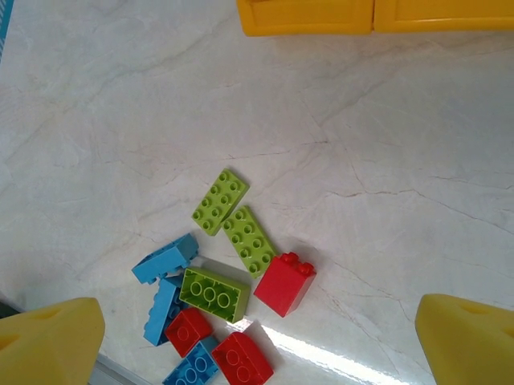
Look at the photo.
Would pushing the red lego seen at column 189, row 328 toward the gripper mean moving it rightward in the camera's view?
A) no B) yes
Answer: B) yes
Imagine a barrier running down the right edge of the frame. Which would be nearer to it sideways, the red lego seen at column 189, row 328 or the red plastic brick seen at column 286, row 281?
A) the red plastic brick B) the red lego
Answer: A) the red plastic brick
